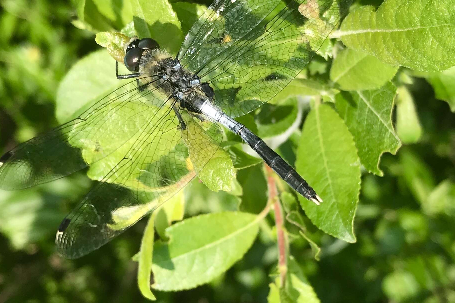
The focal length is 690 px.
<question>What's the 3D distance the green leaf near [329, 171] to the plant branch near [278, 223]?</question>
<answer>Approx. 0.5 in.</answer>
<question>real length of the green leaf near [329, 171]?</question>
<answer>Approx. 0.8 in.</answer>
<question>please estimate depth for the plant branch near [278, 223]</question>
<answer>Approx. 4.4 in.</answer>
